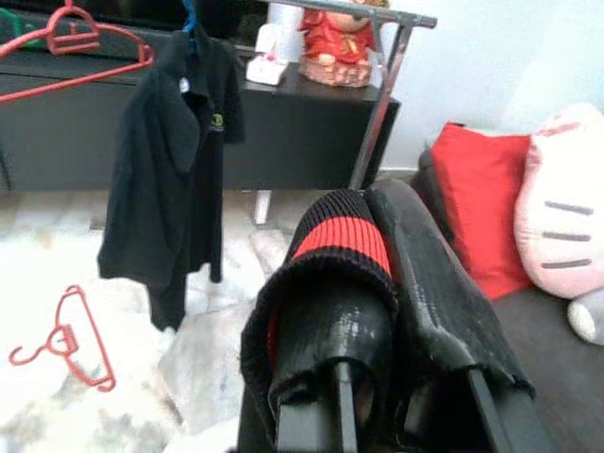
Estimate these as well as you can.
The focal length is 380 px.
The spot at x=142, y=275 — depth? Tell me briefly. The range from the camera to the spot at x=142, y=275 is 64.1 centimeters.
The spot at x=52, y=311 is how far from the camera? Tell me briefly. The spot at x=52, y=311 lies at roughly 96.7 centimeters from the camera.
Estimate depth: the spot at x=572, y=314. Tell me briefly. From the viewpoint of this photo, the spot at x=572, y=314 is 67.0 centimeters away.
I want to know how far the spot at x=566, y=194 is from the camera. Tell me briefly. The camera sees the spot at x=566, y=194 at a depth of 65.8 centimeters.
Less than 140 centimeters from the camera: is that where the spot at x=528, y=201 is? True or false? True.
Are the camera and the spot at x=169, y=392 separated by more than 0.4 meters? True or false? True.
